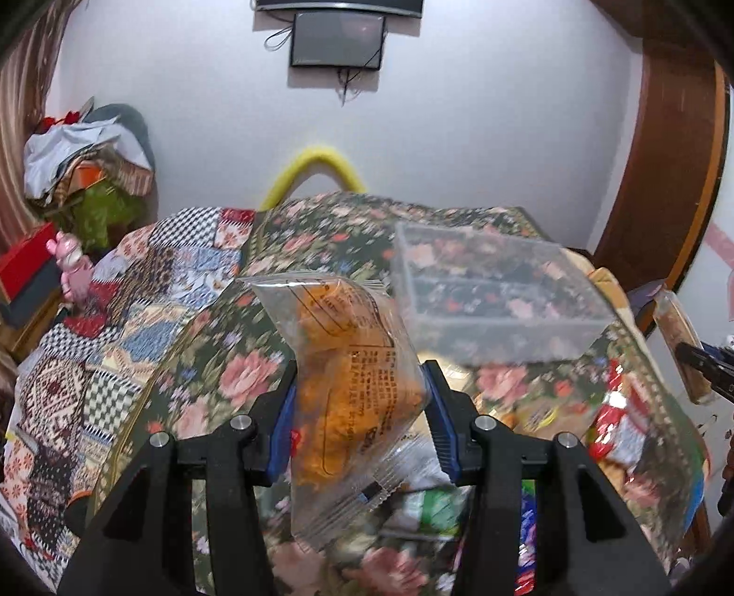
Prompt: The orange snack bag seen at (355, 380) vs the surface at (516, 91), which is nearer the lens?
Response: the orange snack bag seen at (355, 380)

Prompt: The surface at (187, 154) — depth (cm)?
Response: 108.8 centimetres

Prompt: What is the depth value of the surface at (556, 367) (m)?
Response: 0.276 metres

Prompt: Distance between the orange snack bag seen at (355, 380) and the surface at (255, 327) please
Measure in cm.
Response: 23.7 centimetres

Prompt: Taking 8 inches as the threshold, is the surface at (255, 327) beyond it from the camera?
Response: yep

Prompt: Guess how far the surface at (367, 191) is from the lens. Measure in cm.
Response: 139.8 centimetres

